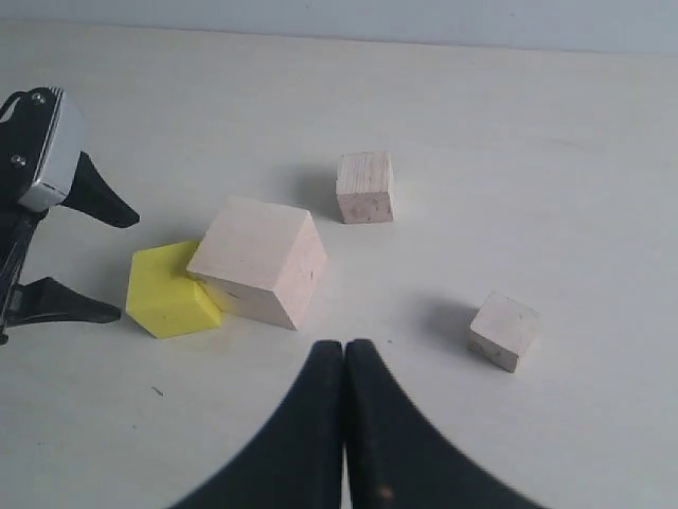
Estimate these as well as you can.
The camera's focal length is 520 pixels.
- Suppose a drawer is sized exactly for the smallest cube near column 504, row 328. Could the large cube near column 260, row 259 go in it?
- no
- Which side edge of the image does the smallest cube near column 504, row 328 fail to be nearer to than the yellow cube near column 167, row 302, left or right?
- left
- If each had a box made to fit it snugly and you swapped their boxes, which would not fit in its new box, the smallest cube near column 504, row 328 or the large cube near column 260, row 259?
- the large cube
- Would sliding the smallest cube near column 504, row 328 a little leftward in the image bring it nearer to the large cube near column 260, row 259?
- yes
